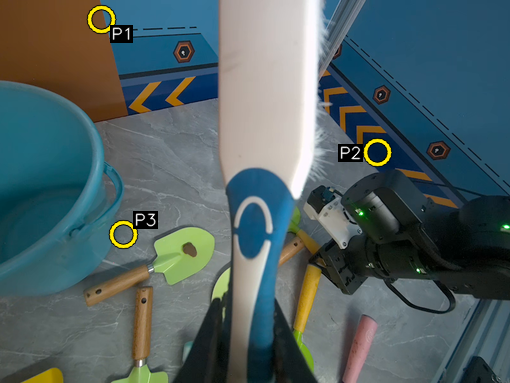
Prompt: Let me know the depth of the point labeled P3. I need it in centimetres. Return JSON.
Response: {"value_cm": 34.7}

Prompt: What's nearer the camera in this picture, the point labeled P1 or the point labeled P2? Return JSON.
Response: {"value": "point labeled P1"}

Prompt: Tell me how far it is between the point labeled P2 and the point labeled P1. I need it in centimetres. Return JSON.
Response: {"value_cm": 72.1}

